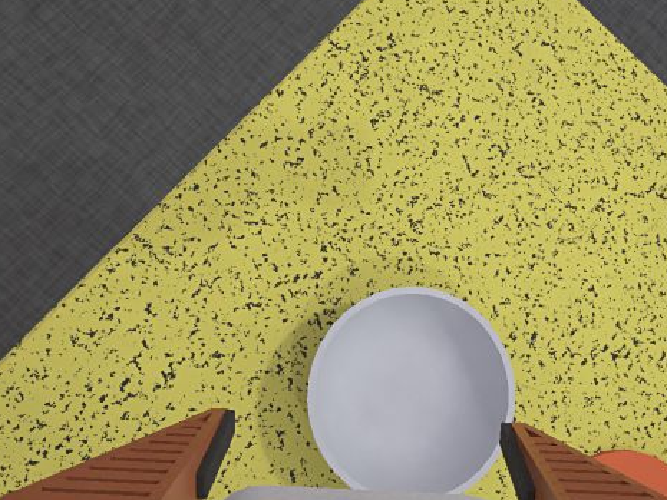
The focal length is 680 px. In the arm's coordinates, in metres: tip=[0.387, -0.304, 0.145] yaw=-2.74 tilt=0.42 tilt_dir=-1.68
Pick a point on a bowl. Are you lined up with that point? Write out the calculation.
Bowl: pixel (410, 393)
Going straight down, the gripper lands at: (312, 391)
Gap right in the picture ≈ 0.048 m
Gap up in the picture ≈ -0.001 m
Picture right, in the arm's axes = (cos(yaw), sin(yaw)) = (cos(-2.74), sin(-2.74)) = (-0.920, -0.391)
Picture up, in the arm's axes = (-sin(yaw), cos(yaw)) = (0.391, -0.920)
Move = gap right × picture right + gap up × picture up = 0.048 × (-0.920, -0.391) + (-0.001) × (0.391, -0.920) = (-0.045, -0.018) m
New position = tip + move = (0.387, -0.304) + (-0.045, -0.018) = (0.342, -0.322) m
Distance to move = √((-0.045)² + (-0.018)²) = 0.048 m
Lined up (within 0.02 m)? 0.048 ≥ 0.02, so no
